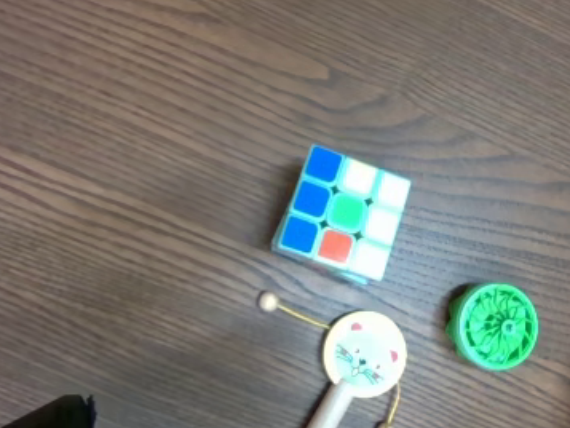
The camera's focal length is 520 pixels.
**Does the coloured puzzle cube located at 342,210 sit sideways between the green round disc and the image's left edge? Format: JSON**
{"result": "yes"}

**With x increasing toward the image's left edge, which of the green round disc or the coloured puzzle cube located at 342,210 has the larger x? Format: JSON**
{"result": "the coloured puzzle cube"}

